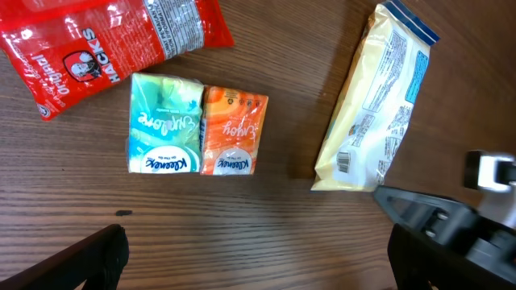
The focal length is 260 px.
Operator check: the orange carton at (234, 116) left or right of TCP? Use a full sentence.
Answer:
For alignment with the orange carton at (234, 116), the direction of travel is left.
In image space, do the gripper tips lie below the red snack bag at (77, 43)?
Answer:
Yes.
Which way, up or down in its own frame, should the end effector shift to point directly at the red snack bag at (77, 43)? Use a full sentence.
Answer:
In the tool frame, pointing straight at the red snack bag at (77, 43) requires the gripper to move up.
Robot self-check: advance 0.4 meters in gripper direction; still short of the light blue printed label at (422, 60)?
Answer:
No.
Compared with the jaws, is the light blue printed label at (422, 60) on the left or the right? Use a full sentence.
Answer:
To reach the light blue printed label at (422, 60), the hand has to go right.
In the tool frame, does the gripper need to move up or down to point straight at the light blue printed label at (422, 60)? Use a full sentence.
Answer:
In the end effector's frame, the vertical direction toward the light blue printed label at (422, 60) is up.
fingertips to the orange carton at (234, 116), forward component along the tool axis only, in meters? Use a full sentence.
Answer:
The approach-axis offset between the TCP and the orange carton at (234, 116) is 0.134 meters.
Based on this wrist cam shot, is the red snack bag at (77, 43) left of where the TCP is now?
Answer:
Yes.
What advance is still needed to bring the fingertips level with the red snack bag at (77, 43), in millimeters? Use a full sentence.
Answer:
For the fingertips to be even with the red snack bag at (77, 43), the arm must advance 86 millimeters.
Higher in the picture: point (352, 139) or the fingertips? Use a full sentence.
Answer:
Point (352, 139) is higher in the picture.
